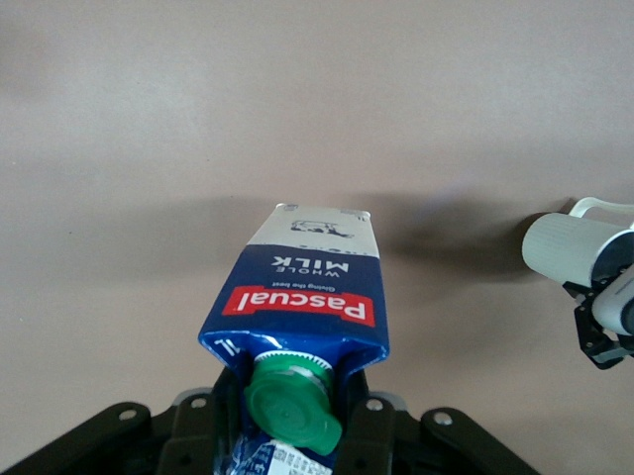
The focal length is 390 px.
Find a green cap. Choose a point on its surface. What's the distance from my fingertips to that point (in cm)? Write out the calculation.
Where the fingertips would meet: pixel (296, 386), depth: about 16.4 cm
Green cap: pixel (287, 391), depth: about 12.4 cm
Ahead = object depth - fingertip depth = 12.4 - 16.4 = -4.0 cm
Right of the fingertips: about 0.0 cm
Down from the fingertips: about -1.4 cm
Straight-line distance = sqrt(ahead^2 + right^2 + down^2) = sqrt((-4.0)^2 + 0.0^2 + (-1.4)^2) = 4.2 cm
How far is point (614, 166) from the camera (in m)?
0.458
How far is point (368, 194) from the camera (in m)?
0.470
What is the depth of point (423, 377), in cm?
54.3
